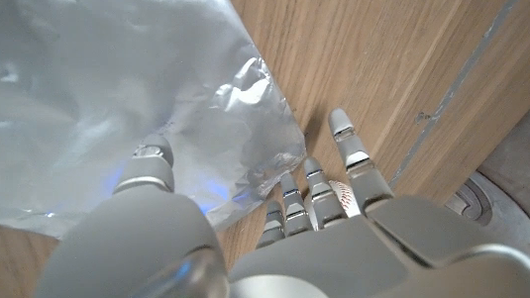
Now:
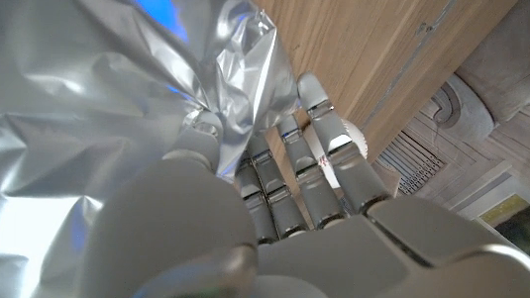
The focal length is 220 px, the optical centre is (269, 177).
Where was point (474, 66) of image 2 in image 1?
[496, 165]
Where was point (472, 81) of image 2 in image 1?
[498, 180]
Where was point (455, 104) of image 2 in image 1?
[484, 202]
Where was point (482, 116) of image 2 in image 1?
[519, 217]
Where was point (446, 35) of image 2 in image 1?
[452, 128]
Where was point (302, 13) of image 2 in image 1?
[297, 83]
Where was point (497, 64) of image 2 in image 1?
[523, 165]
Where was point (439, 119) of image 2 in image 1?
[468, 216]
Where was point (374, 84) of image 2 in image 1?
[381, 161]
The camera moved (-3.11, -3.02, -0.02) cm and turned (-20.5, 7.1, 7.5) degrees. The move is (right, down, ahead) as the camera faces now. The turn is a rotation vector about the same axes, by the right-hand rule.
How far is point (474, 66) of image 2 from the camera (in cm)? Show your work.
Same point in image 1: (496, 165)
Lens distortion: small, but non-square pixels can throw off triangulation
Estimated depth ≈ 43.4 cm
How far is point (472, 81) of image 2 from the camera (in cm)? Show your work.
Same point in image 1: (498, 180)
Lens distortion: small, but non-square pixels can throw off triangulation
Estimated depth ≈ 44.3 cm
